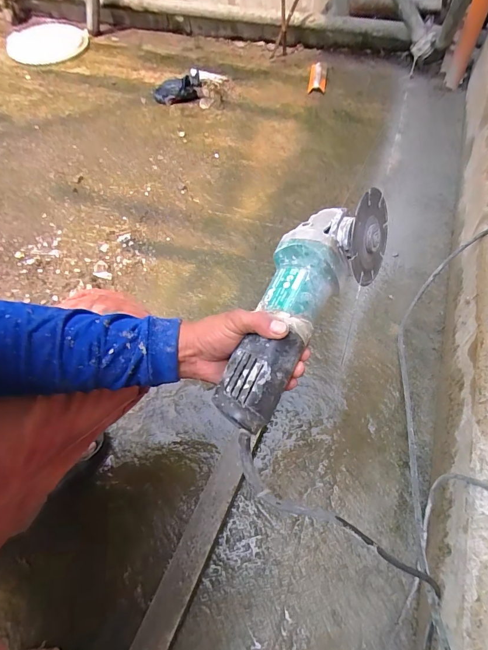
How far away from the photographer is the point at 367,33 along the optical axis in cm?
133.8

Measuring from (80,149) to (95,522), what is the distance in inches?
42.18

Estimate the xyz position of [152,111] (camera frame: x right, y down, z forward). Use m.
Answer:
(-0.286, -0.688, 1.342)

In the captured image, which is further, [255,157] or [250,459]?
[255,157]

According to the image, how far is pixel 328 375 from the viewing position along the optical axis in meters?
0.74

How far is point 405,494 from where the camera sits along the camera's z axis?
0.59m

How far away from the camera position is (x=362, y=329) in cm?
79.6

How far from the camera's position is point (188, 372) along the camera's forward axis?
0.38 meters

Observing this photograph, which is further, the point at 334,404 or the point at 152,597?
the point at 334,404

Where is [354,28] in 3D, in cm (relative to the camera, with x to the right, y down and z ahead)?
(38.4, -98.5, 133.2)

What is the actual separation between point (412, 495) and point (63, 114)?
1530 mm

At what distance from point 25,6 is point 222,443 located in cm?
185.8

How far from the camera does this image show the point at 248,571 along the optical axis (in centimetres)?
55.2

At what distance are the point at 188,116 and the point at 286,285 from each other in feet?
3.68

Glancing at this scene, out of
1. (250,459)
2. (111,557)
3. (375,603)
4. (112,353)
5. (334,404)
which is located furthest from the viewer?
(334,404)

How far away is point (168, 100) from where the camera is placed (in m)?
1.36

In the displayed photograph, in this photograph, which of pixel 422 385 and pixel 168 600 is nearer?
pixel 168 600

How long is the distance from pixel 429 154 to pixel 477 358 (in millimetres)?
799

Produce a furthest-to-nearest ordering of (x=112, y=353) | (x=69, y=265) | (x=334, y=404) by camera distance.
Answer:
(x=69, y=265) → (x=334, y=404) → (x=112, y=353)

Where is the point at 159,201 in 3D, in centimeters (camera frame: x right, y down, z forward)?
(-22.1, -32.5, 108.6)

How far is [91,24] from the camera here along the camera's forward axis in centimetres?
159.9

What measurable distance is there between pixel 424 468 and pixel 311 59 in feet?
4.82

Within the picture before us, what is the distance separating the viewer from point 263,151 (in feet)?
3.89
